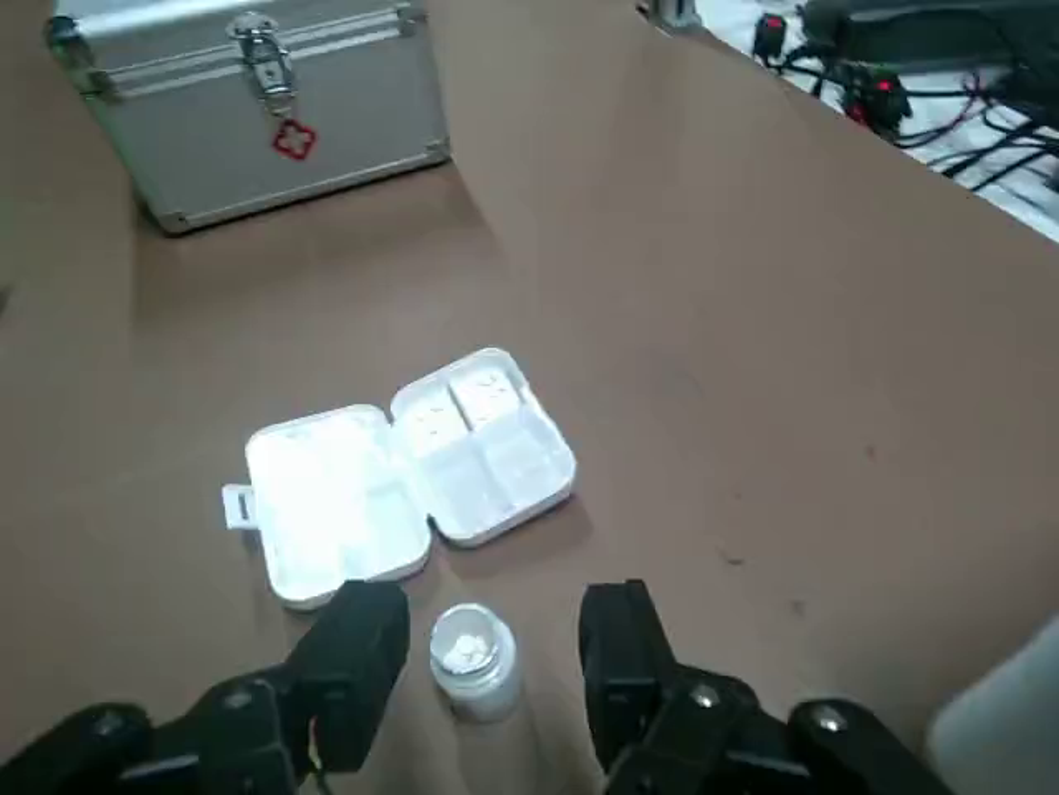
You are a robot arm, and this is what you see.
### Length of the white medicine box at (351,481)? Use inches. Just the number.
6.0

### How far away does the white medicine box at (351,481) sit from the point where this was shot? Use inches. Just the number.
13.1

